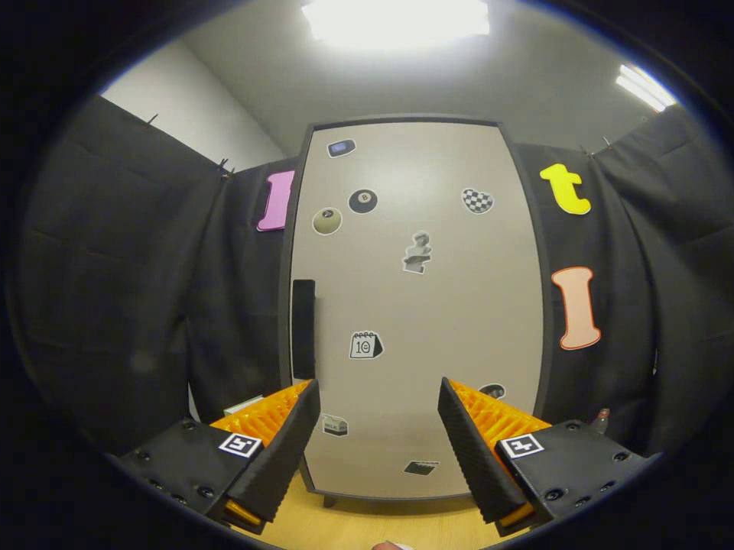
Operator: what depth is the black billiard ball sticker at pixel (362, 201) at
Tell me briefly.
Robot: The depth is 34.8 centimeters.
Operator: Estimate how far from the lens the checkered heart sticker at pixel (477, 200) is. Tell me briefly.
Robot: Maybe 32.0 centimeters.
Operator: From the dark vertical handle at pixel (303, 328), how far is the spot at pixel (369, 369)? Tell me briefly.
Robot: My estimate is 10.4 centimeters.
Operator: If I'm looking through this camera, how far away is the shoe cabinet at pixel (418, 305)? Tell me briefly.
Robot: It's 30.8 centimeters away.
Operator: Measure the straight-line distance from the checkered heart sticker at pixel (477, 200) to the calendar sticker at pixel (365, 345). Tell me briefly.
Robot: About 27.8 centimeters.
